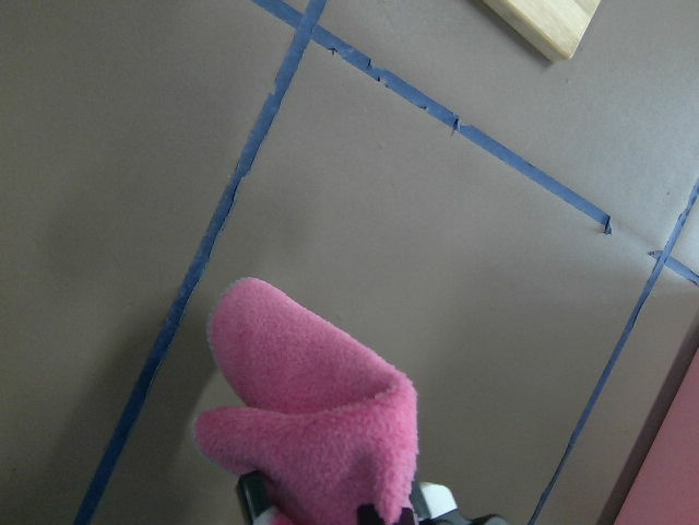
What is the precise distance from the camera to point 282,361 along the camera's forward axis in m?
0.25

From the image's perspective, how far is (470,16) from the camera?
356 mm

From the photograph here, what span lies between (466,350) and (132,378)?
0.26 metres

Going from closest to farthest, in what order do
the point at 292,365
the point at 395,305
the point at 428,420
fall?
1. the point at 292,365
2. the point at 395,305
3. the point at 428,420

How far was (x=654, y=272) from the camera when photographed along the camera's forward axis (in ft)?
1.59

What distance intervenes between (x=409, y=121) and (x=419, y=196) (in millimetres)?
54

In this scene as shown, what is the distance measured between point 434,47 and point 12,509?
1.340 ft

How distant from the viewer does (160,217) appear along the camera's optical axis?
31.1 centimetres

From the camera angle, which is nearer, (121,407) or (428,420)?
(121,407)

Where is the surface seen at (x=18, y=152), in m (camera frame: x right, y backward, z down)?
(-0.182, -0.277, -0.062)

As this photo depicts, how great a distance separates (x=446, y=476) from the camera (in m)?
0.44

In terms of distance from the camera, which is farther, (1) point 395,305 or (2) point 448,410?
(2) point 448,410

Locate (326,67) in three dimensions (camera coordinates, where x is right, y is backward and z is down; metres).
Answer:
(-0.015, -0.327, -0.128)

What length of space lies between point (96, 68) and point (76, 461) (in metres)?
0.24

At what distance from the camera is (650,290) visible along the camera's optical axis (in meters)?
0.49

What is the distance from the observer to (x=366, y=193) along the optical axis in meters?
0.36

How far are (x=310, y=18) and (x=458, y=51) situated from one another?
0.359 ft

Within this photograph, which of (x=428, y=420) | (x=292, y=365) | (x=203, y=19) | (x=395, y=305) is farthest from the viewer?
(x=428, y=420)

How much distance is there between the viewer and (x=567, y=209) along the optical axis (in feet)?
1.40

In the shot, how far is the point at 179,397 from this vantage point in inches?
13.38

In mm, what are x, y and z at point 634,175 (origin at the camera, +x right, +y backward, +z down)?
(250, -447, -79)

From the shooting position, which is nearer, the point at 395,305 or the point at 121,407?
the point at 121,407

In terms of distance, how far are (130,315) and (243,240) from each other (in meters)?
0.08
